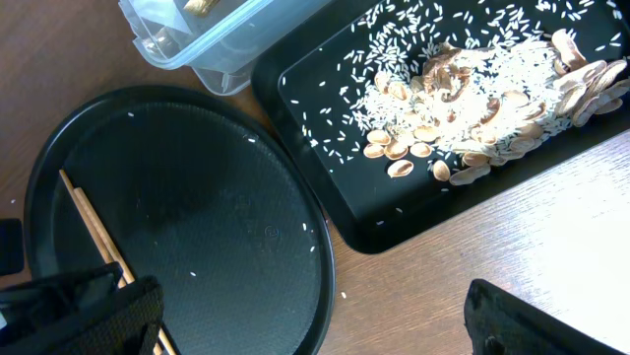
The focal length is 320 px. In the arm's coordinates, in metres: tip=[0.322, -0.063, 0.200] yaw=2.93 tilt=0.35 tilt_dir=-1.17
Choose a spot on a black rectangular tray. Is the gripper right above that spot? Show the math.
Black rectangular tray: pixel (364, 197)
Going straight down, the gripper lands at: (359, 184)
Offset right in the image ≈ 0.004 m
Offset up in the image ≈ -0.011 m
Image right, in the arm's axes = (cos(yaw), sin(yaw)) = (cos(2.93), sin(2.93)) = (-0.978, 0.210)
Image up, in the arm's axes = (-sin(yaw), cos(yaw)) = (-0.210, -0.978)
Move = offset right · image right + offset up · image up = 0.004 · (-0.978, 0.210) + (-0.011) · (-0.210, -0.978) = (-0.002, 0.012) m
New position = tip + move = (0.322, -0.063) + (-0.002, 0.012) = (0.320, -0.051) m
Length of the move = √((-0.002)² + 0.012²) = 0.012 m
Lined up (within 0.02 m)? 0.012 < 0.02, so yes
